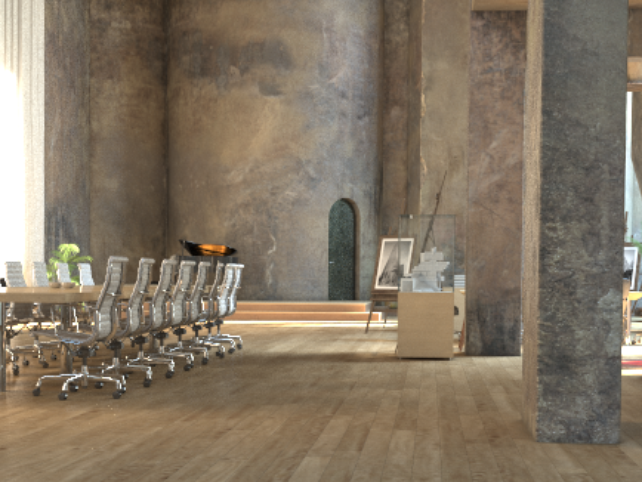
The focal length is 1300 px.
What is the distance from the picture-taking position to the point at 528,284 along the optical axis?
25.3 ft

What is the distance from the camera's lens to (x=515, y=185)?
14695 mm

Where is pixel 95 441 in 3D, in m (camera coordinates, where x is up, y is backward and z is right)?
(-1.07, -6.85, -1.20)

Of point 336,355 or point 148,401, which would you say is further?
point 336,355

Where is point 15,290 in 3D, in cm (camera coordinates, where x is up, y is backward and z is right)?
(-39, -1007, -238)

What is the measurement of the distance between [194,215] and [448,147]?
8.98 meters

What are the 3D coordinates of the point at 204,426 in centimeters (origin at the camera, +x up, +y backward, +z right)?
(-109, -758, -68)

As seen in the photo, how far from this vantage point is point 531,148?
25.2ft

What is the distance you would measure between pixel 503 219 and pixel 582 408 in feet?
25.6

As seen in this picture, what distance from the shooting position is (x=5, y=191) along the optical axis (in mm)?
22742

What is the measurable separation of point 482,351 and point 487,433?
7378mm

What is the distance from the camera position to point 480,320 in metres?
14.7

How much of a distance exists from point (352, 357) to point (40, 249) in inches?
473

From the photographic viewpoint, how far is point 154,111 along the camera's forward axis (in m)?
30.1

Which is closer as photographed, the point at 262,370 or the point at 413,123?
the point at 262,370

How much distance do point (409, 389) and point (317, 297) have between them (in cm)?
1839

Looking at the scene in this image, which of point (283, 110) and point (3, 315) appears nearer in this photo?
point (3, 315)

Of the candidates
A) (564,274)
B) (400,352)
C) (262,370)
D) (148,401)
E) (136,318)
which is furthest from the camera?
(400,352)

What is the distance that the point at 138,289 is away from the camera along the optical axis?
1016 centimetres

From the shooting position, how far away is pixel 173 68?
30.0m

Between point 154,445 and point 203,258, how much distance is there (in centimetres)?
2047

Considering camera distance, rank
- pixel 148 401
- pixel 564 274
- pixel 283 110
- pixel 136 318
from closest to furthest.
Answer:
1. pixel 564 274
2. pixel 148 401
3. pixel 136 318
4. pixel 283 110

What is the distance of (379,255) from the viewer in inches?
801
